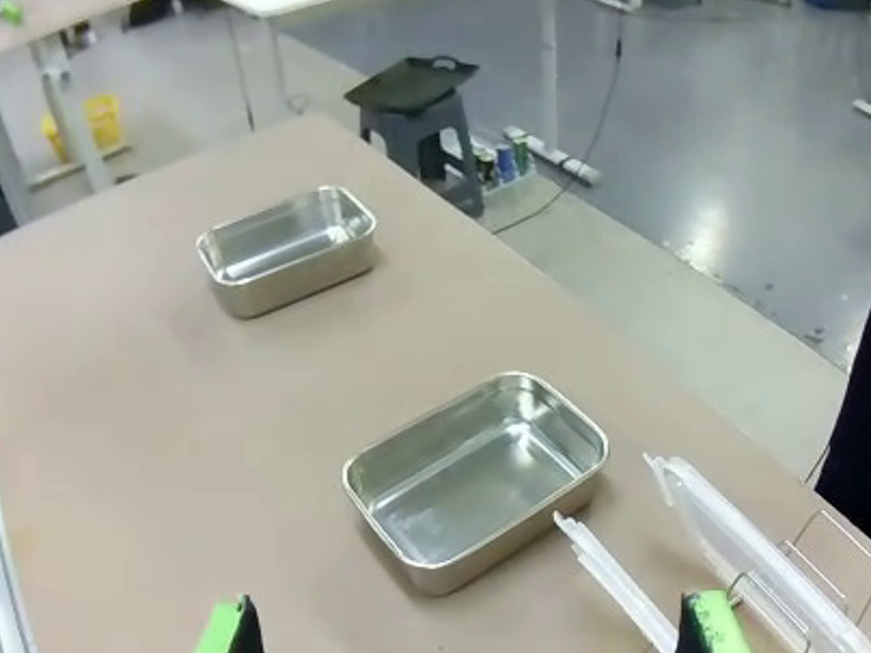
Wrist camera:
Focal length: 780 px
| the container at column 466, row 483 distance to camera (cm) | 63 |
| the container at column 466, row 483 size along longest axis (cm) | 19 |
